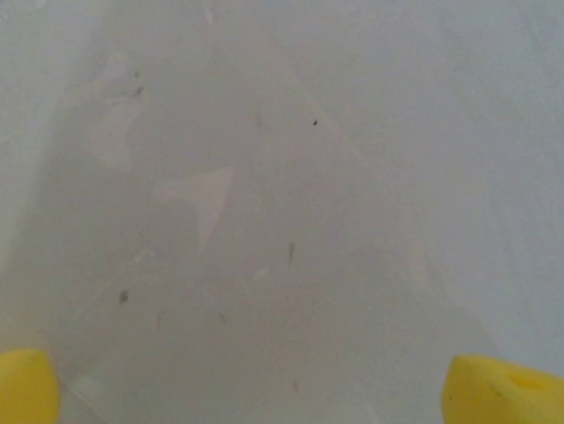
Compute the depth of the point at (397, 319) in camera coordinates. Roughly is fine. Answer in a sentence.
The point at (397, 319) lies at roughly 127 mm from the camera.
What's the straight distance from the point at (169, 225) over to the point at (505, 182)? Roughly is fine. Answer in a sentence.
A string stretched from the point at (169, 225) to the point at (505, 182) would measure 93 mm.
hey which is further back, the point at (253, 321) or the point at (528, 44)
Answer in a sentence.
Comparing the point at (528, 44) and the point at (253, 321), the more distant object is the point at (528, 44).
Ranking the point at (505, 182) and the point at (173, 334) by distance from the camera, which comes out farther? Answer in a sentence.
Comparing how far the point at (505, 182) and the point at (173, 334) are from the camera, the farther is the point at (505, 182).
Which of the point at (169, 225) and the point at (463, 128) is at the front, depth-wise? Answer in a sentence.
Depth-wise, of the point at (169, 225) and the point at (463, 128), the nearer is the point at (169, 225).
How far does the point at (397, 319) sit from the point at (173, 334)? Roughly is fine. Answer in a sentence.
A straight line from the point at (173, 334) to the point at (397, 319) would be 57 mm long.
